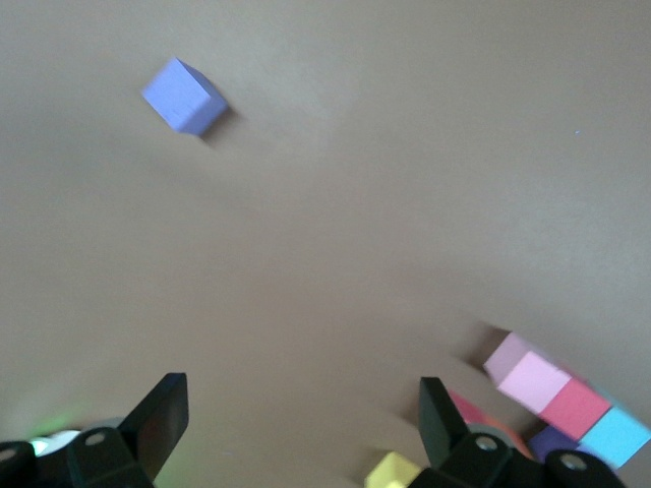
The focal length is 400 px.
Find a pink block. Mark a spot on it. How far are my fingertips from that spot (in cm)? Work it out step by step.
Where the fingertips would meet: at (303, 397), depth ≈ 16.4 cm
Pink block: at (577, 407), depth ≈ 45.6 cm
Ahead = object depth − fingertip depth = 45.6 − 16.4 = 29.2 cm
Right of the fingertips ≈ 30.0 cm
Down from the fingertips ≈ 12.3 cm
Distance = √(ahead² + right² + down²) = √(29.2² + 30.0² + 12.3²) = 43.6 cm
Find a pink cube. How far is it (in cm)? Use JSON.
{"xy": [521, 370], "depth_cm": 45.8}
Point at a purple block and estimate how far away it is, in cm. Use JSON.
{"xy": [179, 92], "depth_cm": 45.5}
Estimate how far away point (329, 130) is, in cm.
50.2
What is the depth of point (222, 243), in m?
0.546
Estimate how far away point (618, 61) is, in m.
0.449
